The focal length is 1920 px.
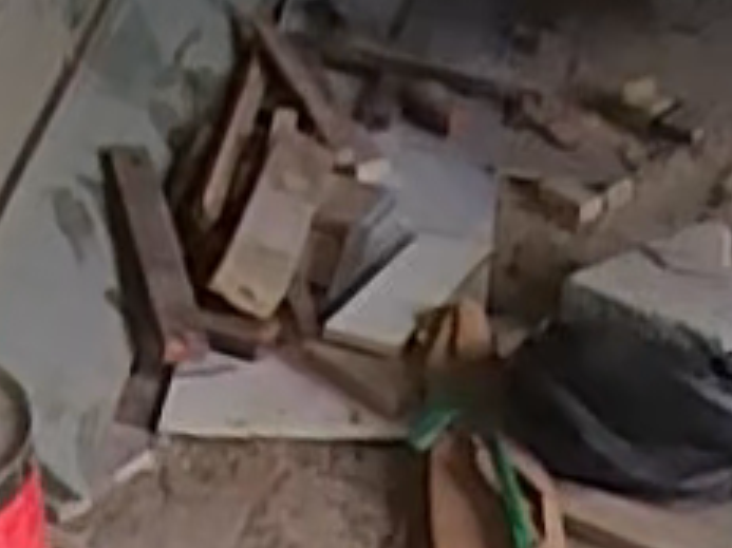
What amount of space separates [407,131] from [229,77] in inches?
6.99

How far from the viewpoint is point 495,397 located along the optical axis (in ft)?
4.209

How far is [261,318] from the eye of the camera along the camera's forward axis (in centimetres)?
138.4

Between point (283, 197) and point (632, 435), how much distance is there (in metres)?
0.356

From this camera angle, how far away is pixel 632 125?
1670mm

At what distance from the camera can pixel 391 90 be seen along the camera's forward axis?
171.1 centimetres

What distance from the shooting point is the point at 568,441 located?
123.1 centimetres

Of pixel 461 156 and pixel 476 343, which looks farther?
pixel 461 156

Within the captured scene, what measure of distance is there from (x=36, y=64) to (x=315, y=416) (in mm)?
398

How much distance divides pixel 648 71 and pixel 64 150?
0.551m

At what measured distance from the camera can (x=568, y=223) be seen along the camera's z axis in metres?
1.527

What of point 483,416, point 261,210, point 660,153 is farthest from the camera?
point 660,153

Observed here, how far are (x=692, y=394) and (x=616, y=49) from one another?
603mm

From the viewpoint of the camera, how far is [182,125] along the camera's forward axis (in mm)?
1573

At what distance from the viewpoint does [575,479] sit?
1.233 metres

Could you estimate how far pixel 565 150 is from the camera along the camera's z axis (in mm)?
1636

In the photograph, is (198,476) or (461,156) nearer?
(198,476)

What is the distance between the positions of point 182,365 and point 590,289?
297 mm

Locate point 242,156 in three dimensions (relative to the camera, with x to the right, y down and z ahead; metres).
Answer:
(-0.102, -0.097, 1.582)

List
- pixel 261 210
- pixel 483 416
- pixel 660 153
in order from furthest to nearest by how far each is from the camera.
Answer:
pixel 660 153 > pixel 261 210 > pixel 483 416

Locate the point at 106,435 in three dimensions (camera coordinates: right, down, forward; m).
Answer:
(-0.176, 0.110, 1.295)

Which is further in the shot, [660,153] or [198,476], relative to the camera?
[660,153]

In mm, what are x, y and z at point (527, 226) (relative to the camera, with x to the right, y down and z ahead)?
(128, -38, 1529)
